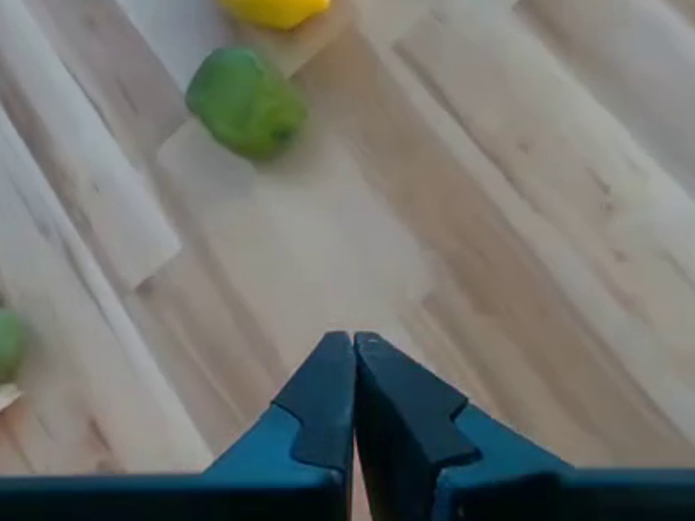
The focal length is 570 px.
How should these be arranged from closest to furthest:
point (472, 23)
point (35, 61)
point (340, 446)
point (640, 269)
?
point (340, 446)
point (640, 269)
point (472, 23)
point (35, 61)

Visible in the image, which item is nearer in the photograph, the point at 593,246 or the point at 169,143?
the point at 593,246

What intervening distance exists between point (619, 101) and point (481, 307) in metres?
0.098

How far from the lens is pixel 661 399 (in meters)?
0.218

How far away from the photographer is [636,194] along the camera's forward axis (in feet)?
0.741

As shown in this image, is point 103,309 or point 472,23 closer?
point 472,23

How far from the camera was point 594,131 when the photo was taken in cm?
23.1

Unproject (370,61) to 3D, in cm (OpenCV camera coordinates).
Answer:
(1.0, -8.9, 25.4)

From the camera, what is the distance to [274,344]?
9.93 inches

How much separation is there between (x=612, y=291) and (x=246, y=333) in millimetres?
153

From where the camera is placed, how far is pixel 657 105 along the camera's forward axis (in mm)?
227

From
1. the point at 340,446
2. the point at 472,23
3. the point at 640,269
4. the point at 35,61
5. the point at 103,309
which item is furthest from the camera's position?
the point at 35,61

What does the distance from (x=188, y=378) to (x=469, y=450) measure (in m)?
0.218

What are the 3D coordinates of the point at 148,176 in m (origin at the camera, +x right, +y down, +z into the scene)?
(-0.099, -0.042, 0.274)

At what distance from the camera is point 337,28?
25.9cm

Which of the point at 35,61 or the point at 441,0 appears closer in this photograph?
the point at 441,0

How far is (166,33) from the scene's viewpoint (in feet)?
0.915

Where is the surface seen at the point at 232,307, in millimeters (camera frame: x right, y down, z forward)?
(-53, 22, 258)

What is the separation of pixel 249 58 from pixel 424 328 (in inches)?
5.21

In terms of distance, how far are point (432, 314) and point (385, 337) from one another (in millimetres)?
22

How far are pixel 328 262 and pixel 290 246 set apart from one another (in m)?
0.019

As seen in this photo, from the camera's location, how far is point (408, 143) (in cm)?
24.7

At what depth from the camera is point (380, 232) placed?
0.246 metres
